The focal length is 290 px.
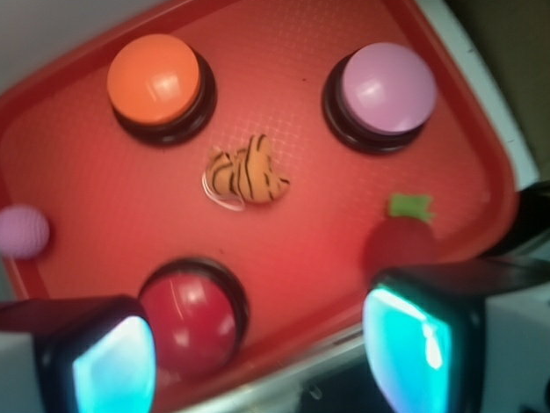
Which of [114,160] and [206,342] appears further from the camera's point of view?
[114,160]

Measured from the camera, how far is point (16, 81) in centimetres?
22.4

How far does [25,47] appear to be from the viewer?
22.3 cm

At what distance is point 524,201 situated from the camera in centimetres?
24.2

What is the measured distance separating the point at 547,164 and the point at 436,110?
0.372 ft

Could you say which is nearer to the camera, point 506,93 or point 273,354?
point 273,354

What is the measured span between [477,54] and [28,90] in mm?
406

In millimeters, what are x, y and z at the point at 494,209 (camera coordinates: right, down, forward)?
(178, 2, 231)

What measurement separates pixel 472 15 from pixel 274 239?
0.276 m

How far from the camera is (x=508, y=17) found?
224 millimetres

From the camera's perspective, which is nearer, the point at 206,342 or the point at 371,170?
the point at 206,342

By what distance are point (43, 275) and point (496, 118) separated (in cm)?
41.2

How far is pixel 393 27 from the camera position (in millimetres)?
252

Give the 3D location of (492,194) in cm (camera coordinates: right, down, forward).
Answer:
(18.0, -1.0, 23.6)

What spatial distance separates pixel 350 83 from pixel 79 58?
22.4 centimetres

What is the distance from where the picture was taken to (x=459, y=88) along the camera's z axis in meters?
0.235

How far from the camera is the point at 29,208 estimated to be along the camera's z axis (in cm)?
20.3

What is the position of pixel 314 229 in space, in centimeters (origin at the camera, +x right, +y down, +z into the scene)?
(3.1, 1.8, 22.8)

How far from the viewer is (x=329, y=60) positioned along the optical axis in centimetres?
24.5

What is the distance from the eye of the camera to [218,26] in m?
0.244

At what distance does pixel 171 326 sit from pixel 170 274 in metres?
0.034
